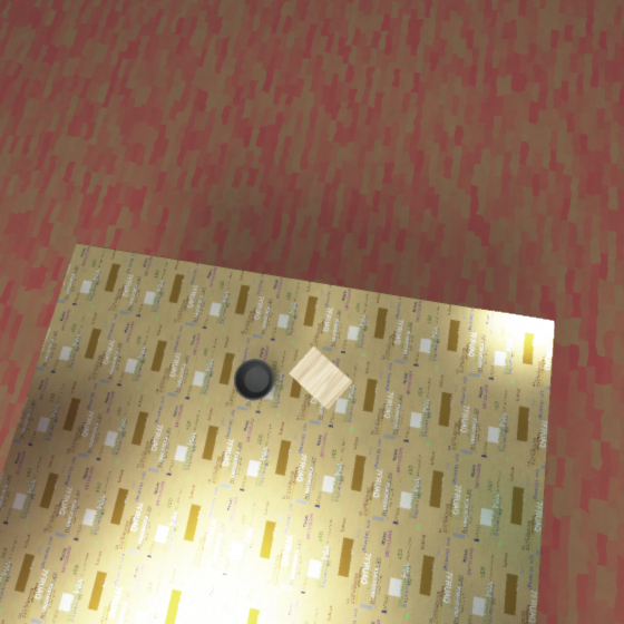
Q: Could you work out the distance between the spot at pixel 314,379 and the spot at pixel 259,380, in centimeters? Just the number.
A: 24.7
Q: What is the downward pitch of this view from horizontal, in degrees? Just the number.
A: 78
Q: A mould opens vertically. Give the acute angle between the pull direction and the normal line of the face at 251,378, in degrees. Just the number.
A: 1
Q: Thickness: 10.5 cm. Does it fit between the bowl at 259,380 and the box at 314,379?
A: no
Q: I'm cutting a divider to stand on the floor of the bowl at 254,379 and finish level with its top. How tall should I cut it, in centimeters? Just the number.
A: 2.7
